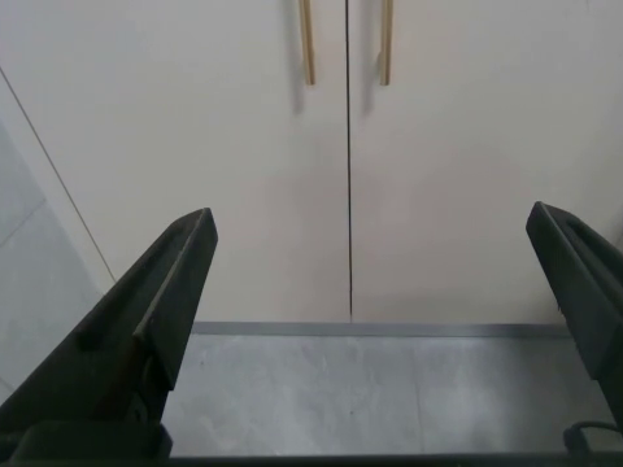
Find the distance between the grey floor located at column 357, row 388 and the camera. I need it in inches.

around 30.4 inches

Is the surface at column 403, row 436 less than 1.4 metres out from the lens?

yes

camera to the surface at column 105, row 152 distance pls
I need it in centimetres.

around 56.4 centimetres

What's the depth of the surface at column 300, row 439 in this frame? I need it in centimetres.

around 71.2 centimetres

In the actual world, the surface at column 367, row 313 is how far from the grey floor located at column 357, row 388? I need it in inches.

around 6.0 inches

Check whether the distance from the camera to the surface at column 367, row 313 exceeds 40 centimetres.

yes

